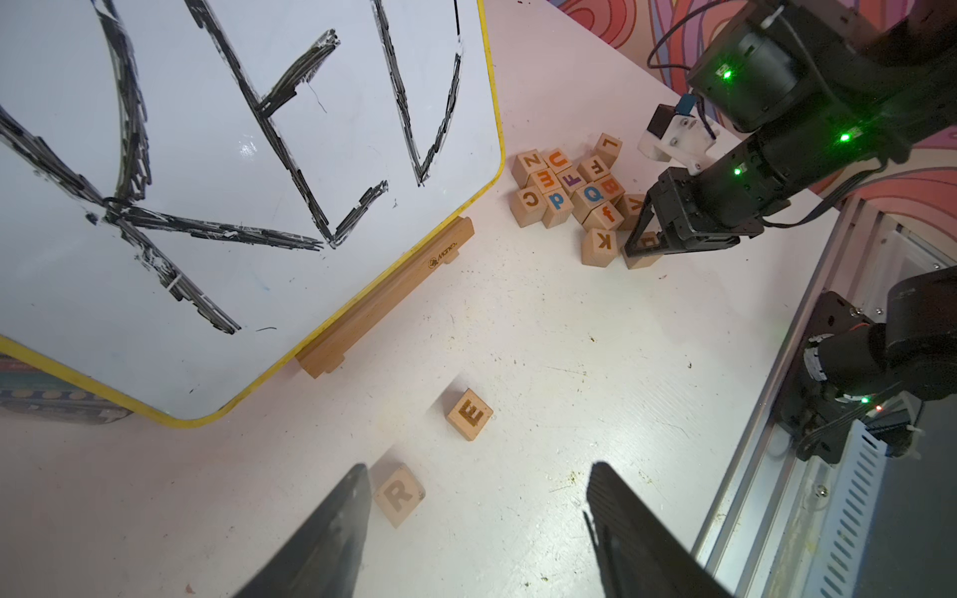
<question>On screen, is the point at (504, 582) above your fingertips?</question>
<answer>no</answer>
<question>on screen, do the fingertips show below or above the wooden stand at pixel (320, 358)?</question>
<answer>below</answer>
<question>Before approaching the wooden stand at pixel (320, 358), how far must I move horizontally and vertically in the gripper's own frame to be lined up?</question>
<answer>0.124 m left, 0.072 m down</answer>
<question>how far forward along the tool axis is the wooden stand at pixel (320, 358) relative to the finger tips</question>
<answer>0.150 m</answer>
